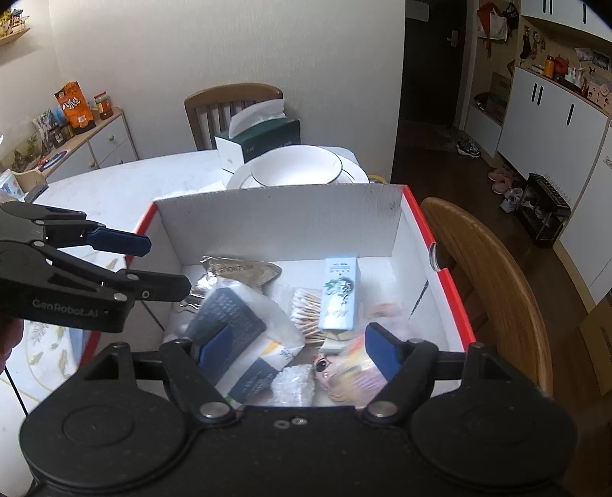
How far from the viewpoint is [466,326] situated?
0.545 feet

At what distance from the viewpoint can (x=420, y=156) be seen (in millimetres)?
2094

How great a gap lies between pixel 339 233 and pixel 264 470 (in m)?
0.296

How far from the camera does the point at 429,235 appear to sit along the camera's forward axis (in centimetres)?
22.6

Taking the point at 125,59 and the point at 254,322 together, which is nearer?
the point at 254,322

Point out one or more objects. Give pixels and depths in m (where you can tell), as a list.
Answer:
- dark blue pouch [226,323]
- light blue carton [339,293]: 0.250 m

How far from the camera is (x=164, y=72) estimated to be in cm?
94.1

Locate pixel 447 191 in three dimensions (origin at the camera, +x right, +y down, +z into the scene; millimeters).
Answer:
(1023, -482, 1744)

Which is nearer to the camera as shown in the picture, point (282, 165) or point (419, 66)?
point (282, 165)

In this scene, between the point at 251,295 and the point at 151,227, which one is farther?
the point at 151,227

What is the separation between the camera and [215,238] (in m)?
0.327

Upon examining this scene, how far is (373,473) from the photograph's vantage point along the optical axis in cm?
3.8

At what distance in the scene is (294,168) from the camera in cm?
38.2

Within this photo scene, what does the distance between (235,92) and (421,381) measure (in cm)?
122.2

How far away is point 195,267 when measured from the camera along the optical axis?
356 mm

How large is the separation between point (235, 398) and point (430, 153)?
247.4 cm

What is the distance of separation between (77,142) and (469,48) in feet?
10.228

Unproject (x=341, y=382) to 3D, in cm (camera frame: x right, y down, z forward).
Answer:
(3.4, 10.0, 21.8)
